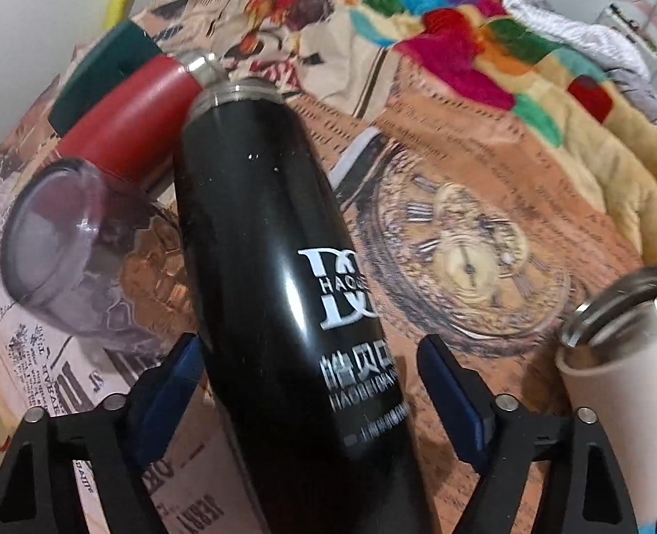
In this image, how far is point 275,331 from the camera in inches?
3.28

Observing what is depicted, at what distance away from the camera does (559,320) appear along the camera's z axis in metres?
0.152

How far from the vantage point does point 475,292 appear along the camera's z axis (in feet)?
0.536

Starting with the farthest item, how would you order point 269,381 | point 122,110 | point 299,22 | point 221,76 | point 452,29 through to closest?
point 452,29
point 299,22
point 221,76
point 122,110
point 269,381

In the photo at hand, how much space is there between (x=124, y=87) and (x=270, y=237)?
0.143 metres

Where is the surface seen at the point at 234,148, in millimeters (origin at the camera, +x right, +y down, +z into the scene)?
(-32, -41, 99)

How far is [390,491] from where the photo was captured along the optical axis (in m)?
0.075

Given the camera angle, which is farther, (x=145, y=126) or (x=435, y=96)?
(x=435, y=96)

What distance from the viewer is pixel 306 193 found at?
10.3 cm

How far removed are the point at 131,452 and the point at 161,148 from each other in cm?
14.8

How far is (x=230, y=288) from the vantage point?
88 millimetres

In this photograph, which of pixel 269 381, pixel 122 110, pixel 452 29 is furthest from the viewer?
pixel 452 29

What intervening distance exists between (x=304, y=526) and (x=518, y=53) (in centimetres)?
62.9

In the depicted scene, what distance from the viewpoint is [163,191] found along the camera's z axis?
16.0cm

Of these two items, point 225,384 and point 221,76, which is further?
point 221,76

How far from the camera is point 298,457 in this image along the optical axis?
75 millimetres

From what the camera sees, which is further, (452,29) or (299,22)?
(452,29)

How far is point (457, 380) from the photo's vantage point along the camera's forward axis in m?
0.082

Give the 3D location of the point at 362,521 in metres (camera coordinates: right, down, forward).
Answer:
(0.011, 0.075, 0.069)

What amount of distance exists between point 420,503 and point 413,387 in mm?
74

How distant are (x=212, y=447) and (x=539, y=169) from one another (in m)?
0.376

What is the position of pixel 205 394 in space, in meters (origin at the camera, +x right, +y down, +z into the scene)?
(-0.064, 0.068, 0.147)

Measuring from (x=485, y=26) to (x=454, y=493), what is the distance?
2.084 feet
